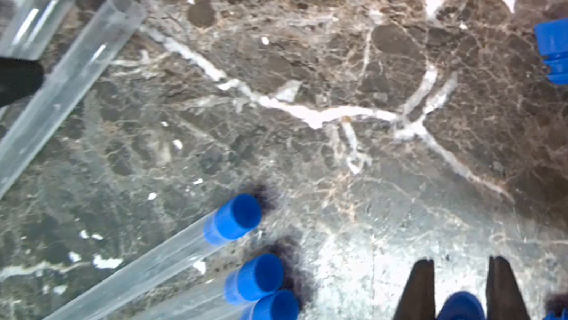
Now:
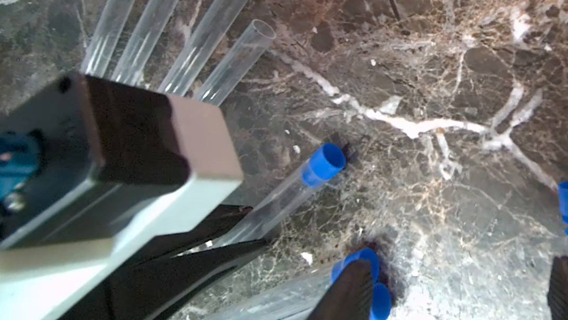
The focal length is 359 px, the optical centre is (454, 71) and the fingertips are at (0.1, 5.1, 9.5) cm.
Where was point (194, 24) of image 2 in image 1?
out of view
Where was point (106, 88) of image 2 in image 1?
out of view
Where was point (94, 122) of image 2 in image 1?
out of view
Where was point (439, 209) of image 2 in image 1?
[347, 206]
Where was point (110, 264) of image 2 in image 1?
out of view
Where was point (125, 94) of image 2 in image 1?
out of view
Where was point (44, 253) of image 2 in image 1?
out of view
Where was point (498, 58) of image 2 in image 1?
[409, 37]
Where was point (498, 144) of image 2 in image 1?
[410, 133]
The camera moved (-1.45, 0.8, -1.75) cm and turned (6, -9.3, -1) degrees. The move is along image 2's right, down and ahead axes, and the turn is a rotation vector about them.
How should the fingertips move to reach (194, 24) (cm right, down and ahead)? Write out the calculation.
Same point in image 1: out of view, so can't triangulate
Depth by eye ≈ 25.2 cm
Right of the camera ≈ -18.3 cm
Down from the camera ≈ -3.0 cm
Offset = (right, down, depth) - fingertips = (-18.3, -3.0, 25.2) - (0.1, 5.1, 9.5) = (-18.4, -8.1, 15.7) cm
Would the fingertips close on that exact spot? no
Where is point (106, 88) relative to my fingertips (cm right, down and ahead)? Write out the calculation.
Same point in image 1: out of view, so can't triangulate
Depth by eye ≈ 9.3 cm
Right of the camera = (x - centre x) × depth / focal length = (106 - 454) × 9.3 / 359 = -9.0 cm
Down from the camera = (y - centre y) × depth / focal length = (88 - 71) × 9.3 / 359 = 0.4 cm
Offset = (right, down, depth) - fingertips = (-9.0, 0.4, 9.3) - (0.1, 5.1, 9.5) = (-9.1, -4.7, -0.2) cm
Would the fingertips close on that exact spot? no
